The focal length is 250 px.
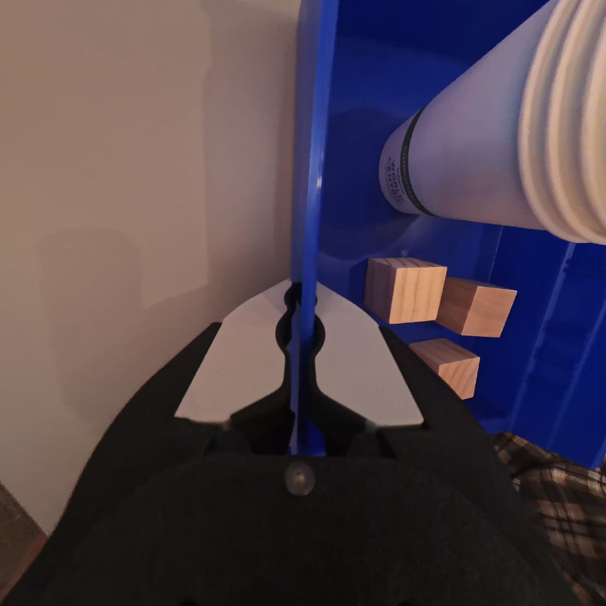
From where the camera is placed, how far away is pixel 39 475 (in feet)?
0.611

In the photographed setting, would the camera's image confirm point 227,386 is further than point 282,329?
No

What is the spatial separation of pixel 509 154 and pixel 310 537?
122 millimetres

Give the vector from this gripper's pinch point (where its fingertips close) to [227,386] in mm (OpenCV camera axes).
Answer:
(-20, 33, -73)

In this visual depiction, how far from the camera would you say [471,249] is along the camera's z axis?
21.5cm

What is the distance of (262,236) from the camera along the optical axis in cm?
17.3

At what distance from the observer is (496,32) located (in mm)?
145

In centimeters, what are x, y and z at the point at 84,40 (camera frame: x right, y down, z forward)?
(-10.8, -13.0, 12.6)

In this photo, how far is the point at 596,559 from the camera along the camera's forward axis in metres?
0.276

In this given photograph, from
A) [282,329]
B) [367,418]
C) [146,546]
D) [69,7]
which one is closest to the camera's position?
[146,546]

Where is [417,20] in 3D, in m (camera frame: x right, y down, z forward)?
(0.063, -0.156, 0.141)

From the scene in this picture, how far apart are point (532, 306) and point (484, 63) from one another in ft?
0.583

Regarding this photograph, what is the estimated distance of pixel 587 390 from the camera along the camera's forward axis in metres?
0.175

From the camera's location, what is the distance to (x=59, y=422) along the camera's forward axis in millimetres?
179

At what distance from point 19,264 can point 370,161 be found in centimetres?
22.5

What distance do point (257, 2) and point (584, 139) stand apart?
0.558ft

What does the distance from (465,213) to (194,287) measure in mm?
165

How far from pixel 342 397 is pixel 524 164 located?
92 millimetres

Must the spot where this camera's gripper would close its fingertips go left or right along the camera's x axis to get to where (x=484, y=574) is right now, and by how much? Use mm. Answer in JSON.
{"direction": "right", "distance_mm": 29}

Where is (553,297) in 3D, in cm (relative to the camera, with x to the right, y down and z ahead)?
(18.4, -0.4, 18.7)

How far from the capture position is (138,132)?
141mm

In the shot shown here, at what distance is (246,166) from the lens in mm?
159

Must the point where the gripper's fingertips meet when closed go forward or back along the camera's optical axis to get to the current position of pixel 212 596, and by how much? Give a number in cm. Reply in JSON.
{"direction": "back", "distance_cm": 10.7}

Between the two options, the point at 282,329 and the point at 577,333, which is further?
the point at 577,333

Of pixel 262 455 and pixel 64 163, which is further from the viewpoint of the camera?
pixel 64 163

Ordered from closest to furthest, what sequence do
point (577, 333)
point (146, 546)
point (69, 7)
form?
point (146, 546) → point (69, 7) → point (577, 333)

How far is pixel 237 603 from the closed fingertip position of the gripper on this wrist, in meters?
0.120
